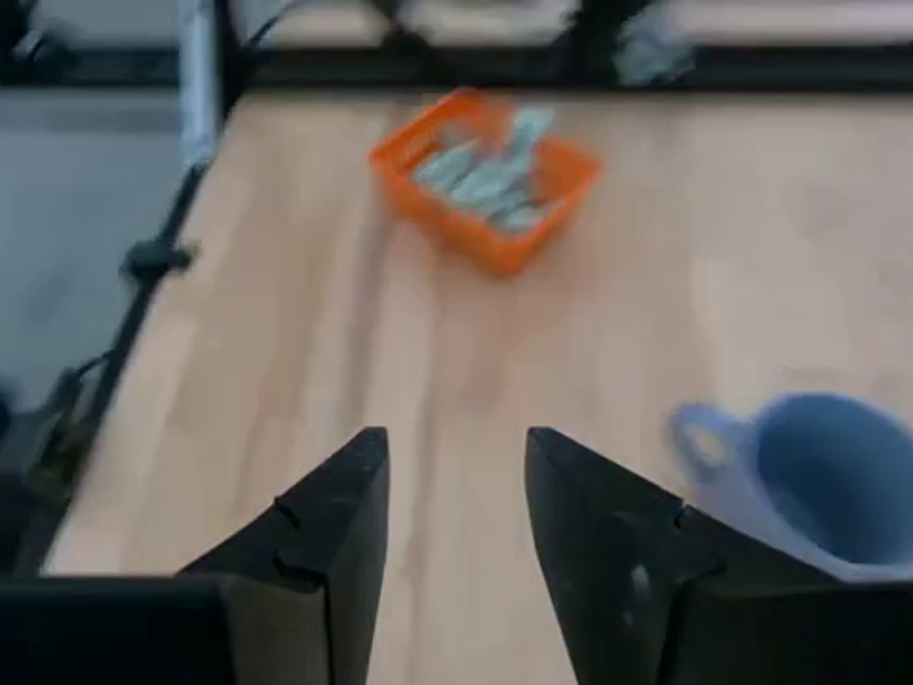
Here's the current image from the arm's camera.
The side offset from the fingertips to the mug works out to 21.1 centimetres to the right.
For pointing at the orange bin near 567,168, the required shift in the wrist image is up.
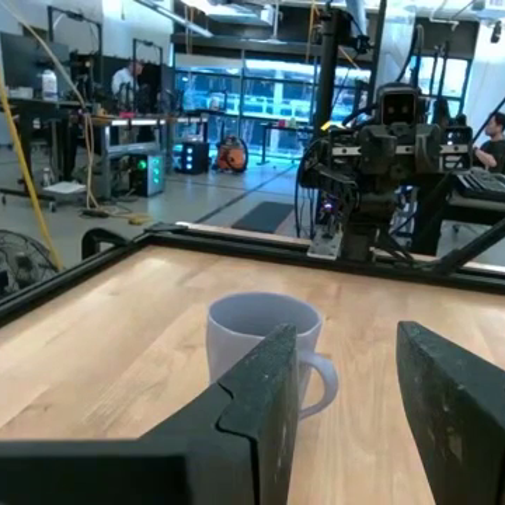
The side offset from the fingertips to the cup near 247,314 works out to 5.8 centimetres to the left.
